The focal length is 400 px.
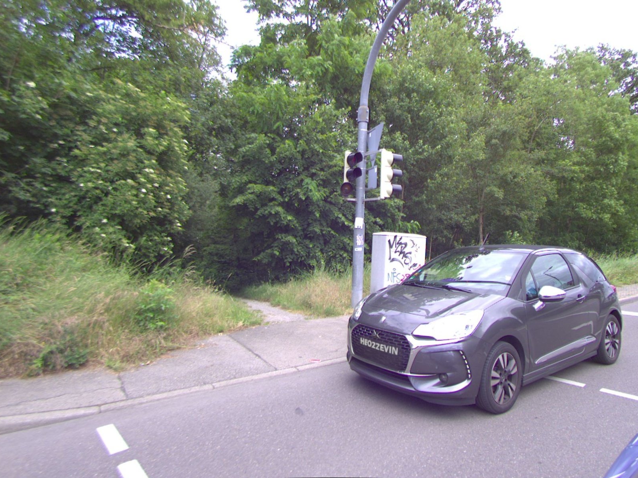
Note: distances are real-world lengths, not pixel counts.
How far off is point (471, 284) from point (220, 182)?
891cm

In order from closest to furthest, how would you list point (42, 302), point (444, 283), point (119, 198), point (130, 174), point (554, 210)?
point (444, 283) → point (42, 302) → point (119, 198) → point (130, 174) → point (554, 210)

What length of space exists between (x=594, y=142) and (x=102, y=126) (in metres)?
24.7

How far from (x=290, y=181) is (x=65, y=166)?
547 centimetres

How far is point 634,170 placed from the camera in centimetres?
2343

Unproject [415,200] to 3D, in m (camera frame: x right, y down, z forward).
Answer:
(3.46, -1.32, 13.94)

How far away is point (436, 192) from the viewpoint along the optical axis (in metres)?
13.6

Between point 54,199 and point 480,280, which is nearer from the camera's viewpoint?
point 480,280

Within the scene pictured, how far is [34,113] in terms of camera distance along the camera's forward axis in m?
6.81

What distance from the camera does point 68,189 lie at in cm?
774

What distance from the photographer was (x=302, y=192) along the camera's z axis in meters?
11.1

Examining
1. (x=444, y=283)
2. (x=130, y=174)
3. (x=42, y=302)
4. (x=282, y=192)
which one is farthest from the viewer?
(x=282, y=192)

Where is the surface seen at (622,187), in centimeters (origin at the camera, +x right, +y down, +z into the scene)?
(1989, -329, 2510)

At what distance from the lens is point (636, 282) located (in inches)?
504

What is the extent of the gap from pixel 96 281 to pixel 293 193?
7168 millimetres

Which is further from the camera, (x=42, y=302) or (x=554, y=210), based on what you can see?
(x=554, y=210)

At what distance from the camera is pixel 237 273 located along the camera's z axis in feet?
69.0

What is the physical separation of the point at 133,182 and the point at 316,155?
19.6 feet

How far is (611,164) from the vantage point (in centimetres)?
2182

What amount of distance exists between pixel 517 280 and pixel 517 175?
47.8 ft

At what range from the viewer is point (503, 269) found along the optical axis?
5646 mm

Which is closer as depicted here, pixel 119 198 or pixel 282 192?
pixel 119 198

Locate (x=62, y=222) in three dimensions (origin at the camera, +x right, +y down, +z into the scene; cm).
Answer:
(-576, -36, 912)
